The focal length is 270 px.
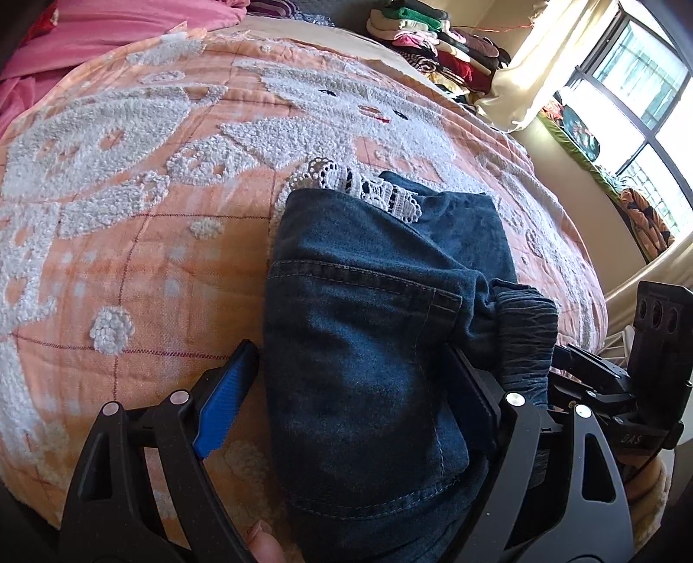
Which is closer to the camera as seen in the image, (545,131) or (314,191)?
(314,191)

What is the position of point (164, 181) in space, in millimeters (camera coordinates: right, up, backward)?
(-117, 62, -136)

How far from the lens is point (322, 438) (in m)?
0.077

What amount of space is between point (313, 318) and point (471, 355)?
0.068 metres

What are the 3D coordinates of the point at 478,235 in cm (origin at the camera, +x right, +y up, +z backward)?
(9.7, 3.0, -17.7)

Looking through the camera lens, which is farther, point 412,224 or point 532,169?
point 532,169

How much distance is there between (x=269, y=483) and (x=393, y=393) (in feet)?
0.228

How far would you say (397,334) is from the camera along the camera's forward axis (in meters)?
0.099

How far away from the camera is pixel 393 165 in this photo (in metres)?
0.236

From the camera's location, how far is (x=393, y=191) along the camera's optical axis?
5.75 inches

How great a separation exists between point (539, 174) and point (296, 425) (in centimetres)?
199.0

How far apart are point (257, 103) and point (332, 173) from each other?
0.559 feet

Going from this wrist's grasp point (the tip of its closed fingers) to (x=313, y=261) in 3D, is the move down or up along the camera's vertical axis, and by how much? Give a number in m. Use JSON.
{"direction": "up", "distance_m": 0.041}

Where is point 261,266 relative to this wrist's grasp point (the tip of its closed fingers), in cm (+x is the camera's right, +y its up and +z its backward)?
(-4.2, 4.0, 0.0)

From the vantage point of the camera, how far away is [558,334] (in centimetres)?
22.1

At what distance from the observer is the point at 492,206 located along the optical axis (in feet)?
0.630

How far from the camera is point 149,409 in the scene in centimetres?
6.2

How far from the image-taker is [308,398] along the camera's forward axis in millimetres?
86

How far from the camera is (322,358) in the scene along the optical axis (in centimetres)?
9.1

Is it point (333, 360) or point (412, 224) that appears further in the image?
point (412, 224)

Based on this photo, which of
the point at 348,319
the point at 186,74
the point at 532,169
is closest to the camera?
the point at 348,319

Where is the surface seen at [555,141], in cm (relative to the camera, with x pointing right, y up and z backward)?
(141.7, 91.5, -121.0)

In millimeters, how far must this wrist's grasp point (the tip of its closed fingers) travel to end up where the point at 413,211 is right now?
86

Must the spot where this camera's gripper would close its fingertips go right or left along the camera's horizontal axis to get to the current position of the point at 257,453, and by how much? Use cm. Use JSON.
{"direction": "left", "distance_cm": 3.7}

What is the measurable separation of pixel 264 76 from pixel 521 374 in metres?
0.396

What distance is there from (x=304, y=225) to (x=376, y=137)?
0.197 meters

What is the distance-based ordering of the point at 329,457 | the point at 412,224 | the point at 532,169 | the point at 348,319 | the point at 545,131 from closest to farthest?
the point at 329,457 < the point at 348,319 < the point at 412,224 < the point at 532,169 < the point at 545,131
